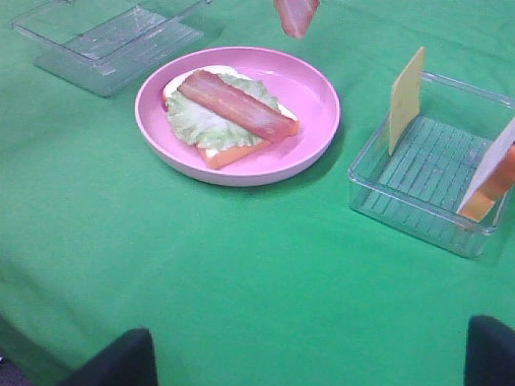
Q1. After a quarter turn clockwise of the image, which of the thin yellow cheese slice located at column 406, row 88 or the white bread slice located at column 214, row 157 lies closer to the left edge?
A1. The white bread slice

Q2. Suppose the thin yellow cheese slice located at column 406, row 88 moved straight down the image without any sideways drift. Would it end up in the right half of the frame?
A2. Yes

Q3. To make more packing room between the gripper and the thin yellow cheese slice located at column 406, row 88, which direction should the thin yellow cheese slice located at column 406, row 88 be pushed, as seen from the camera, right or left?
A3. Right

